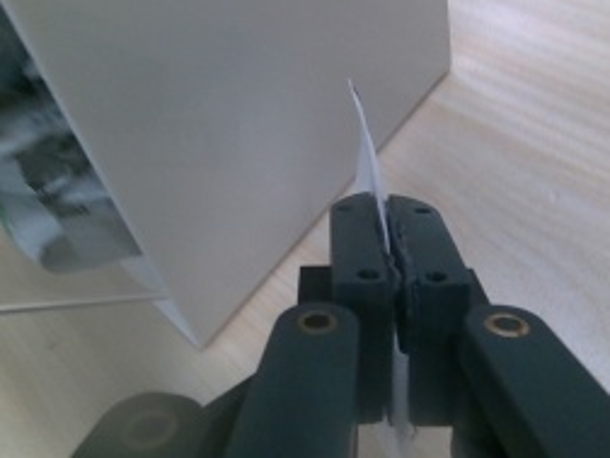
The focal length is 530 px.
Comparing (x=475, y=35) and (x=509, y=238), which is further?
(x=475, y=35)

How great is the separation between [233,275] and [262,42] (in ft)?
0.21

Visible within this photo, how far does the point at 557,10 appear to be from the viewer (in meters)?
0.18

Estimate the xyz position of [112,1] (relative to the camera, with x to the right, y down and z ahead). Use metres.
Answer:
(-0.031, -0.037, 0.086)

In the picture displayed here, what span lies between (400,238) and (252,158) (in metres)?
0.05

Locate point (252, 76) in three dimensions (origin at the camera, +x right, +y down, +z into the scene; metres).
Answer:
(-0.011, -0.034, 0.117)

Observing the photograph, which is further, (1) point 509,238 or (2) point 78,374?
(2) point 78,374

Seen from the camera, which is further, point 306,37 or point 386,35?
point 386,35

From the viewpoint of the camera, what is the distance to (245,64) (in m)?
0.11

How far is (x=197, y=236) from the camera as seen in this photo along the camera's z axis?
129mm

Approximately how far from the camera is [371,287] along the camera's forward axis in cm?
7.9

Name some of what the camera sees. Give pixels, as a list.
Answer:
- thin white paper packet (366, 156)

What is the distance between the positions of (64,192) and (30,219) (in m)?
0.02

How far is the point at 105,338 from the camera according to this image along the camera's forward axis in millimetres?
171

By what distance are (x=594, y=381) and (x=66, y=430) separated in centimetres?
15.0

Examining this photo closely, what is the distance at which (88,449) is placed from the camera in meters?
0.06

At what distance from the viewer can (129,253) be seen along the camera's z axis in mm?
131

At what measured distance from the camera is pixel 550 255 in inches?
5.56
